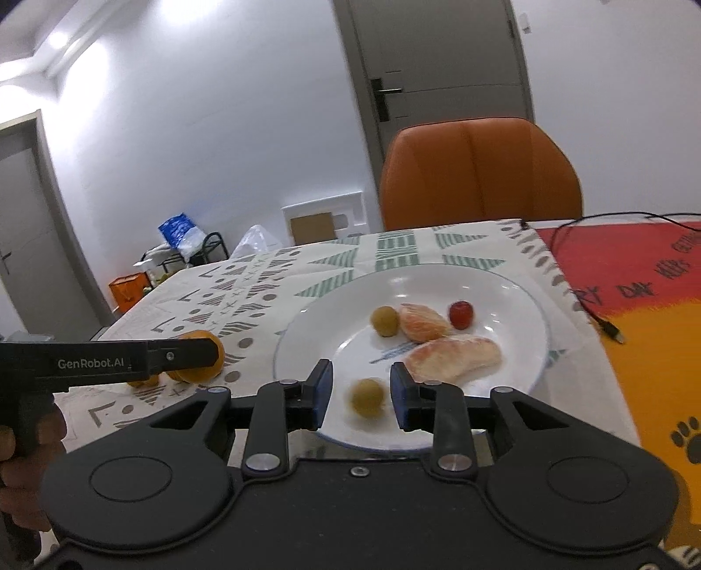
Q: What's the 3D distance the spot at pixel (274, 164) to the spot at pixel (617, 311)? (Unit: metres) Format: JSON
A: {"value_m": 1.75}
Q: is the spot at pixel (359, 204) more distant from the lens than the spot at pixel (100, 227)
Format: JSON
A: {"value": false}
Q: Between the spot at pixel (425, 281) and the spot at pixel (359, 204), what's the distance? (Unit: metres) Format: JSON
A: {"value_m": 1.46}
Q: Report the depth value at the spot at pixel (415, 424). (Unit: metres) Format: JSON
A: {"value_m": 0.09}
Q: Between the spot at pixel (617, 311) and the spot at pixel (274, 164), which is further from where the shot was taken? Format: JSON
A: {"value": "spot at pixel (274, 164)"}
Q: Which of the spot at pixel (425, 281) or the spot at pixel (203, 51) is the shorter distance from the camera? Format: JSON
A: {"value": "spot at pixel (425, 281)"}
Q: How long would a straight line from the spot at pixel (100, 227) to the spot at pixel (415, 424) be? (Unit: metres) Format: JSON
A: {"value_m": 2.94}
